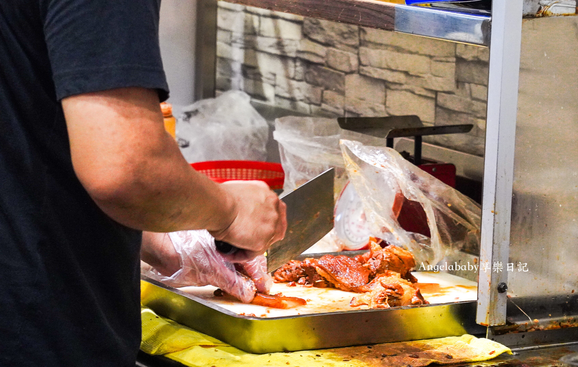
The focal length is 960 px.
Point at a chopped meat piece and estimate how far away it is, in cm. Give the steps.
Pixel: (388, 292)
Edge pixels: (353, 297), (419, 291)
Size in the image = √((419 − 353)² + (297 − 291)²) = 66 px
Physical size ≈ 9.0 cm
Depth = focal length × physical size / size in the image = 960 × 9.0 / 66 = 130.9 cm
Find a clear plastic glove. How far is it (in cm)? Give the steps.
Pixel: (213, 267)
Edge pixels: (145, 271), (271, 285)
Size in the image = √((271 − 145)² + (285 − 271)²) = 127 px
Physical size ≈ 17.3 cm
Depth = focal length × physical size / size in the image = 960 × 17.3 / 127 = 130.8 cm
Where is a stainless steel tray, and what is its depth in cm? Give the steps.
Pixel: (311, 323)
Edge pixels: (142, 302), (485, 330)
Size in the image = √((485 − 142)² + (330 − 302)²) = 344 px
Physical size ≈ 44.4 cm
Depth = focal length × physical size / size in the image = 960 × 44.4 / 344 = 123.9 cm
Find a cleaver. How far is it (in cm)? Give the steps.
Pixel: (300, 221)
Edge pixels: (267, 269), (334, 173)
Size in the image = √((334 − 267)² + (269 − 173)²) = 117 px
Physical size ≈ 16.5 cm
Depth = focal length × physical size / size in the image = 960 × 16.5 / 117 = 135.4 cm
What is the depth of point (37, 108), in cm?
92.5
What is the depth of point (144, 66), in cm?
87.3
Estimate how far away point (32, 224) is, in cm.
94.2
